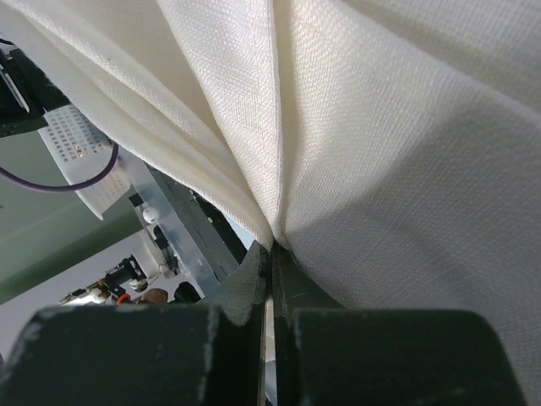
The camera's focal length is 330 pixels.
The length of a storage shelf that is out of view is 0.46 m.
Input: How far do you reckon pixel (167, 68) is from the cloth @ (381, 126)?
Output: Close to 8.6 cm.
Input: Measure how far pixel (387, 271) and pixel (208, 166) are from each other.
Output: Close to 7.3 cm.
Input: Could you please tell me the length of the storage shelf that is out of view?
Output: The storage shelf is 0.46 m long.
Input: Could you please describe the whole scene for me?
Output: A large piece of cream-white woven fabric fills much of the view, gathered into folds where the dark gripper fingers meet at the bottom. On the left, behind the fabric, there is a white perforated part, a dark cable, a grey metallic structure and some blurry equipment. The background there shows greenish and pale surfaces.
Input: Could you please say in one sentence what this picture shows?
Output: The picture shows a dark two-fingered gripper pinching a pale fabric, with some equipment visible to the left.
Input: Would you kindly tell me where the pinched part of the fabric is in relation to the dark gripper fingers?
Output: The pinched part of the fabric is between the tips of the two dark gripper fingers.
